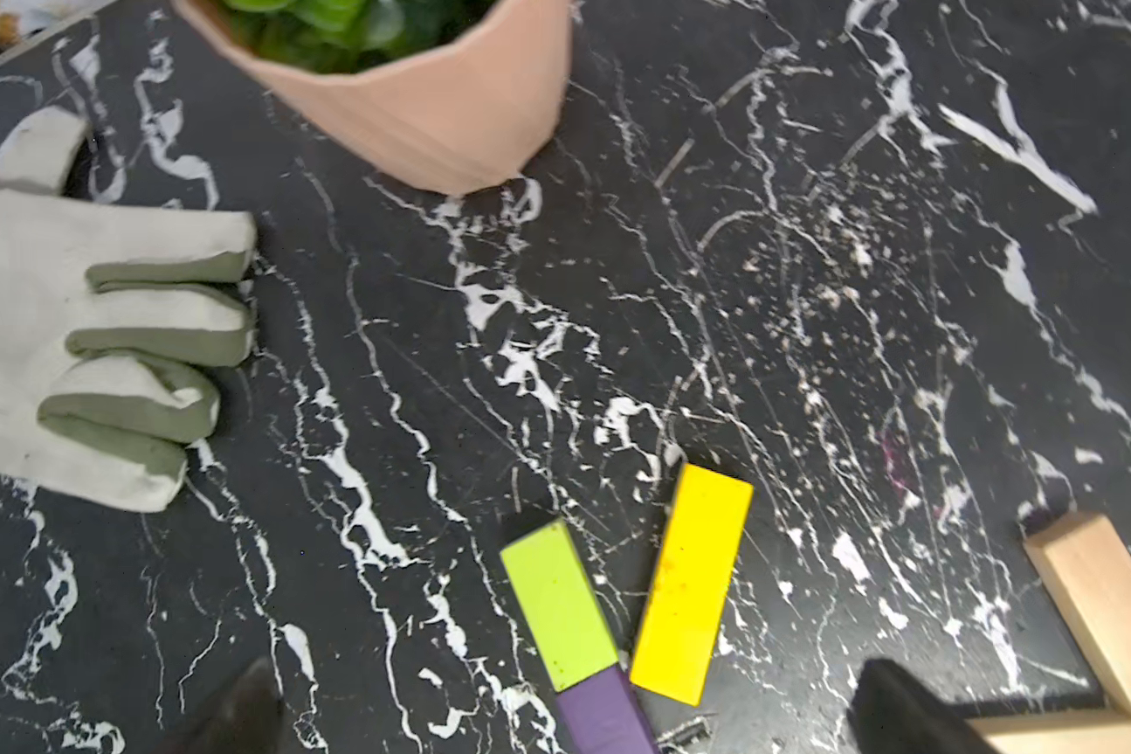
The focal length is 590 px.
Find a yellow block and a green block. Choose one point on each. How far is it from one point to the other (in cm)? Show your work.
Yellow block: pixel (713, 499), depth ≈ 25.4 cm
Green block: pixel (545, 568), depth ≈ 25.6 cm
Gap across the image ≈ 7.9 cm
Depth gap = 25.6 − 25.4 = 0.2 cm
Distance = √(gap across the image² + depth gap²) = √(7.9² + 0.2²) = 7.9 cm
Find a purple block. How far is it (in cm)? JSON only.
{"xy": [603, 717], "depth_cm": 24.7}
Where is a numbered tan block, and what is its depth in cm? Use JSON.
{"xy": [1080, 557], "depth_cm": 24.0}
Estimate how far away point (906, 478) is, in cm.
26.3
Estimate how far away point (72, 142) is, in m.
0.31
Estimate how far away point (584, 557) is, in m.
0.27
